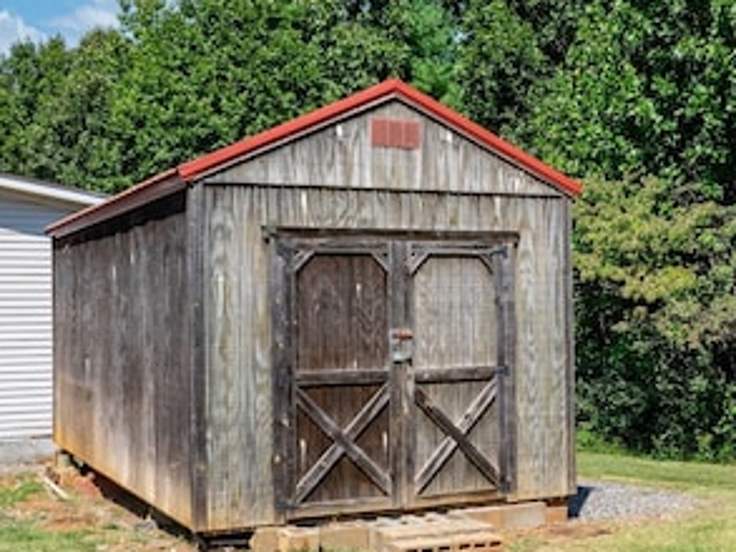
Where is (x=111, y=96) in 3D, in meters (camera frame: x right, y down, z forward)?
(-7.39, -5.19, 34.50)

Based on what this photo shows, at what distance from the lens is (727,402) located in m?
16.7

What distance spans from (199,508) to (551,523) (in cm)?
297

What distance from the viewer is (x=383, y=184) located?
29.1 ft

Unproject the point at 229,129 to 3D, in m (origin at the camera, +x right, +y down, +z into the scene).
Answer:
(-3.43, -3.66, 29.63)

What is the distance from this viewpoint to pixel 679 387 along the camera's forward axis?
17.1 meters

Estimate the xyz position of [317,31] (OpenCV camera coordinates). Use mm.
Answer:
(-1284, -6317, 30599)

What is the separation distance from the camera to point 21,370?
50.1 feet

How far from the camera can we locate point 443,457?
9.02 metres

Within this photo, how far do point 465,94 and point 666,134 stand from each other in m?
11.1

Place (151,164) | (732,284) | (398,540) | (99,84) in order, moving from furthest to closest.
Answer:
(99,84) > (151,164) > (732,284) > (398,540)

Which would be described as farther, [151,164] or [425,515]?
[151,164]

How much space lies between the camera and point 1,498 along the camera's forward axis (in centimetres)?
1171

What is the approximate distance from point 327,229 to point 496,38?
20226 mm

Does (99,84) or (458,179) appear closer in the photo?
(458,179)

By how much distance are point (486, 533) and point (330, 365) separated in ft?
5.47

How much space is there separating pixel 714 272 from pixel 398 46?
16.3 metres

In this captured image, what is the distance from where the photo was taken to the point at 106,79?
37.8 meters

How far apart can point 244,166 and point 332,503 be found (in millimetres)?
2520

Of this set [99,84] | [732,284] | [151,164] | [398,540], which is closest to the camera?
[398,540]

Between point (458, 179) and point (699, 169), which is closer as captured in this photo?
point (458, 179)

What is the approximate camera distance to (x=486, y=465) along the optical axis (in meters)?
9.18

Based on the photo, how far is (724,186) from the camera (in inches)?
710
